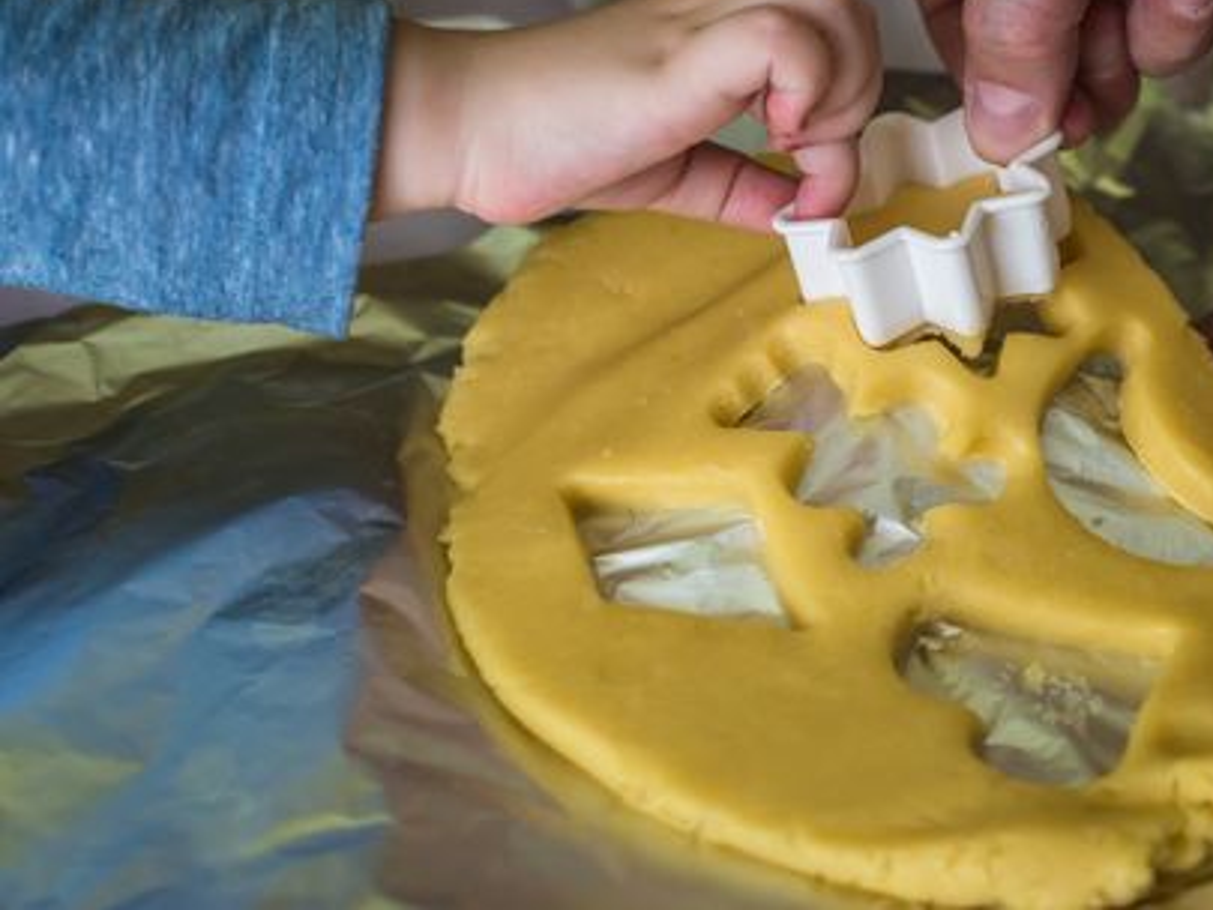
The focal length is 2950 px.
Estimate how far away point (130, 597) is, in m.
0.59
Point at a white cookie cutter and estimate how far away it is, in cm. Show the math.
Position in the image: (932, 261)
Opposite edges: (798, 270), (1067, 199)
Apparent size = sqrt((1067 - 798)^2 + (270 - 199)^2) = 278 px
Physical size ≈ 5.8 cm
Depth = focal length * physical size / apparent size = 2950 * 5.8 / 278 = 61.5 cm
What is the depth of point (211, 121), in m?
0.56
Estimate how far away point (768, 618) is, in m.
0.59
